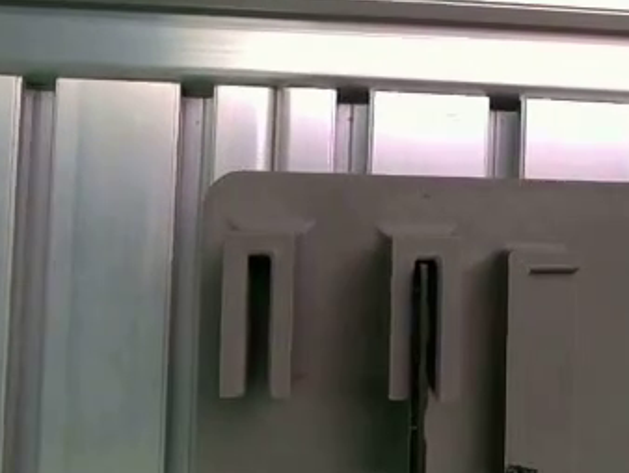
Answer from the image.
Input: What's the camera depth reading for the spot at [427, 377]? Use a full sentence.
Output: Relative to the camera, the spot at [427, 377] sits at a depth of 16.3 centimeters.
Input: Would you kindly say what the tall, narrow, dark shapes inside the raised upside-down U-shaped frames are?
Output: They appear to be narrow slots, though I can't tell what they are for.
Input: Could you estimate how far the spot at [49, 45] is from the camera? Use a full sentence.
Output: Measured from the camera, the spot at [49, 45] is 18.9 centimeters away.
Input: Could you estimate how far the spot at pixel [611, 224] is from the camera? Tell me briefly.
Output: The depth at the spot at pixel [611, 224] is 17.9 centimeters.
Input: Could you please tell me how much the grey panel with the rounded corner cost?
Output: I'm sorry, but the photo can't show what the grey panel cost.
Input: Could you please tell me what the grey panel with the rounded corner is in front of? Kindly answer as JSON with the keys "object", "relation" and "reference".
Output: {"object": "grey panel with the rounded corner", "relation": "in front of", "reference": "shiny silvery surface with grooves"}
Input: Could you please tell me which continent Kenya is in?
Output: Kenya is in Africa.
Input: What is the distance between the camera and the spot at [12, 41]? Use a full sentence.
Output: The range from the camera to the spot at [12, 41] is 18.9 centimeters.
